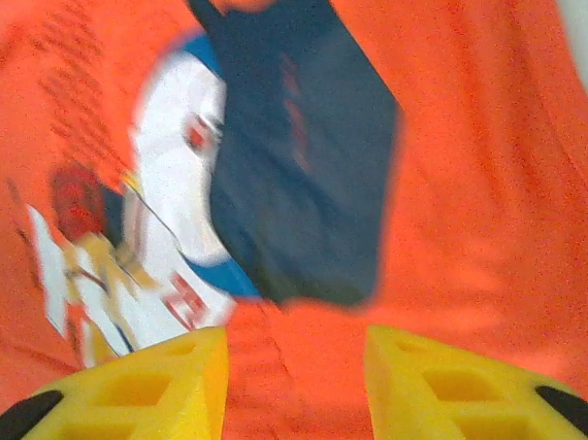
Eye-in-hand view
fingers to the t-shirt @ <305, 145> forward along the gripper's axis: 5 inches
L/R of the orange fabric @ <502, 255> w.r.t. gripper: Right
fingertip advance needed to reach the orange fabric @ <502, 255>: 3 inches
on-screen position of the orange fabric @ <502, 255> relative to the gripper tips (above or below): Above
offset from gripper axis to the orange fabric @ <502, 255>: 3 inches right, 1 inch down
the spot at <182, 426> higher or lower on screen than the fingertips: Lower
